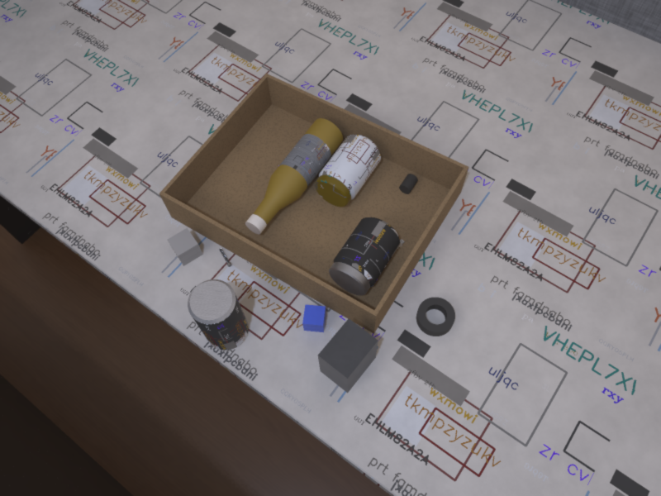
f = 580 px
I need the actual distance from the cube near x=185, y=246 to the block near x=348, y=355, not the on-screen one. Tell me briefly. My estimate is 32.4 cm.
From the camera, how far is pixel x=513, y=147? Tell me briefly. Roughly 104.1 cm from the viewpoint.
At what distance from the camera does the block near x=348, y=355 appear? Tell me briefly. 78.9 cm from the camera.
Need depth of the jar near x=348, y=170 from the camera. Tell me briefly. Close to 94.1 cm.
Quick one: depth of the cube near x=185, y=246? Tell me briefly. I'd say 92.3 cm.
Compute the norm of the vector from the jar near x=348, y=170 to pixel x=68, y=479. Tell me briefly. I get 74.5 cm.
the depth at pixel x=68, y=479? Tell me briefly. It's 104.1 cm away.
